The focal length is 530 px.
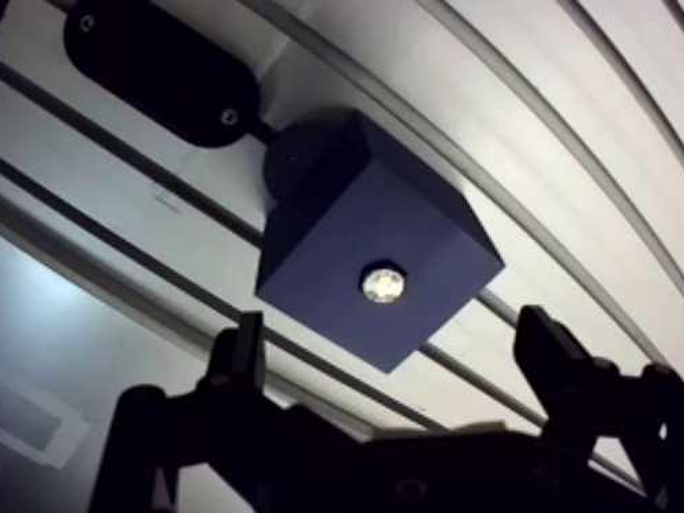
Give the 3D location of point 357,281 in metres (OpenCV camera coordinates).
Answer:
(0.006, 0.010, 0.210)

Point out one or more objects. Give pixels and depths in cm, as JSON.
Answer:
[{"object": "black oblong fixture", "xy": [154, 77], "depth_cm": 21.6}, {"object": "blue block", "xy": [325, 225], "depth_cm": 19.6}]

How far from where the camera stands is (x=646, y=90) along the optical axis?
0.247 meters

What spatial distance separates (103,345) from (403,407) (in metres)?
0.207

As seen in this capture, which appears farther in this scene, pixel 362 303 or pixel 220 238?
pixel 220 238

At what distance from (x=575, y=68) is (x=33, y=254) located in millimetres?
311

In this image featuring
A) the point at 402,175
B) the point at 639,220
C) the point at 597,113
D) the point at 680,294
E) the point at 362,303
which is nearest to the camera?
the point at 402,175

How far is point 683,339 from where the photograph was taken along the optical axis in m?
0.340

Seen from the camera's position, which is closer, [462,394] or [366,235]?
[366,235]

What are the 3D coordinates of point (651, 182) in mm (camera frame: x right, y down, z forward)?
(186, -44, 271)

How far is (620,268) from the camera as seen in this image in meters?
0.302

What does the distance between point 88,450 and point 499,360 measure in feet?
1.014

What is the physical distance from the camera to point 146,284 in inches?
11.42

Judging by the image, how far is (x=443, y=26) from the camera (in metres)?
0.226

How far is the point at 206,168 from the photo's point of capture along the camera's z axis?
0.837ft

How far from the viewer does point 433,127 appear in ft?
0.836

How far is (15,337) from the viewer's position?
0.289 meters

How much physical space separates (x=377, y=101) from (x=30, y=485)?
0.426 m
